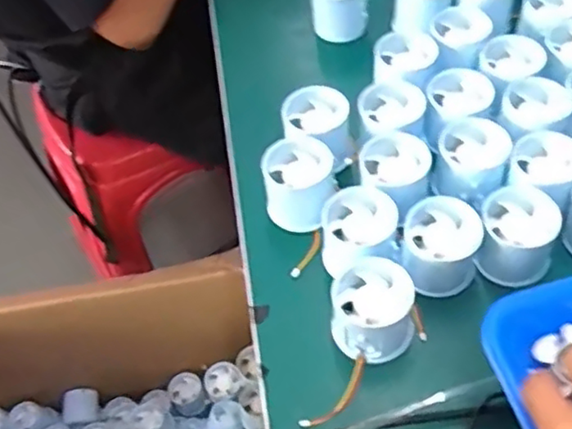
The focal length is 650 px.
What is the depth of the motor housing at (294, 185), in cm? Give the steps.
Endpoints: (300, 136), (300, 234)
True size ≈ 7.5 cm
Apparent size = 234 - 136 = 98 px
Distance = focal length * true size / apparent size = 650 * 7.5 / 98 = 49.7 cm
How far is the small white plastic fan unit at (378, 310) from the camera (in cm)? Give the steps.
Endpoints: (372, 256), (372, 364)
True size ≈ 7.2 cm
Apparent size = 364 - 256 = 108 px
Distance = focal length * true size / apparent size = 650 * 7.2 / 108 = 43.3 cm
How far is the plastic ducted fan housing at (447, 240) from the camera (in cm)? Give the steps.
Endpoints: (441, 195), (441, 298)
True size ≈ 7.3 cm
Apparent size = 298 - 195 = 103 px
Distance = focal length * true size / apparent size = 650 * 7.3 / 103 = 46.1 cm
